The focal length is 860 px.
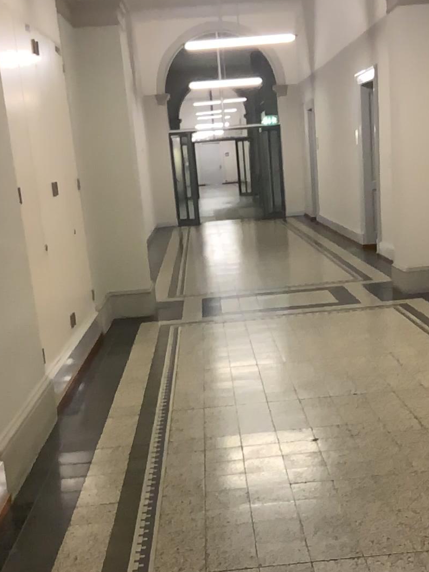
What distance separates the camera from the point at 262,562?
10.4 feet

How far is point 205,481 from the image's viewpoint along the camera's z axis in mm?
4005

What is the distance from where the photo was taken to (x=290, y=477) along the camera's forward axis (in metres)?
3.96

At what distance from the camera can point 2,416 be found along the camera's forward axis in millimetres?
4267

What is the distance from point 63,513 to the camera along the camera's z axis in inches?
149
